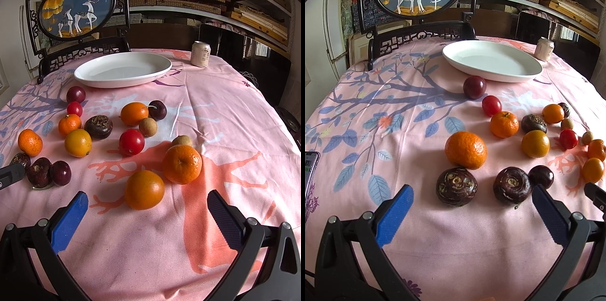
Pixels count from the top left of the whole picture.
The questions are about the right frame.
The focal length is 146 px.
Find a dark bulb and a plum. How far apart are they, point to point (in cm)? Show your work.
Dark bulb: at (456, 186), depth ≈ 13.1 cm
Plum: at (541, 177), depth ≈ 14.3 cm
Offset in the image plane ≈ 9.0 cm
Depth offset = 14.3 - 13.1 = 1.2 cm
Total distance = √(offset in the image plane² + depth offset²) = √(9.0² + 1.2²) = 9.1 cm
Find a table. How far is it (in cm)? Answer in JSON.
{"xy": [415, 145], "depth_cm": 17.6}
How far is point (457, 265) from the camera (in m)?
0.101
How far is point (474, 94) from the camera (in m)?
0.229
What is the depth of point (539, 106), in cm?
25.4
